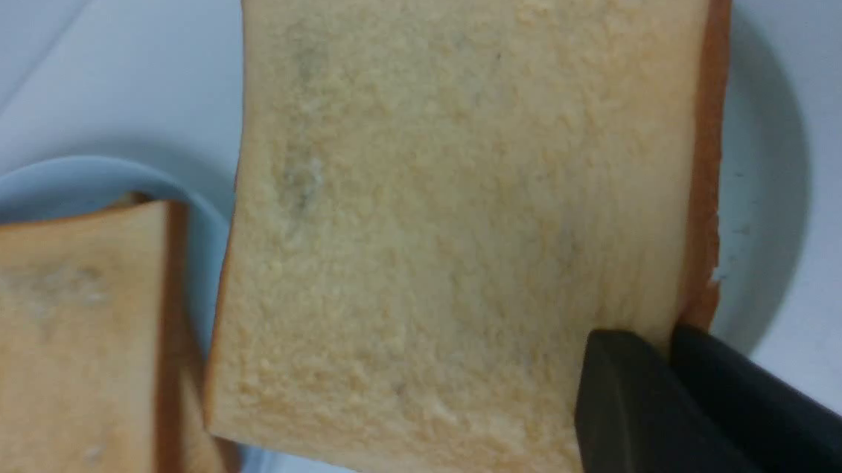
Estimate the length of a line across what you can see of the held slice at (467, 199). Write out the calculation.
Physical size ≈ 10.1 cm
Edge pixels: (236, 184), (716, 216)
Size in pixels = √((716 - 236)² + (216 - 184)²) = 481 px
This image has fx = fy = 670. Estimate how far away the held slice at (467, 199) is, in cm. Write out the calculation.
Depth = focal length × physical size / size in pixels = 670 × 10.1 / 481 = 14.1 cm
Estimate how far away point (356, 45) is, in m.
0.148
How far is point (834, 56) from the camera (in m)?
0.235
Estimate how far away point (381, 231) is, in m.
0.141
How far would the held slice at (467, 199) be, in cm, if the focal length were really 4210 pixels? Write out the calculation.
Depth = focal length × physical size / size in pixels = 4210 × 10.1 / 481 = 88.4 cm
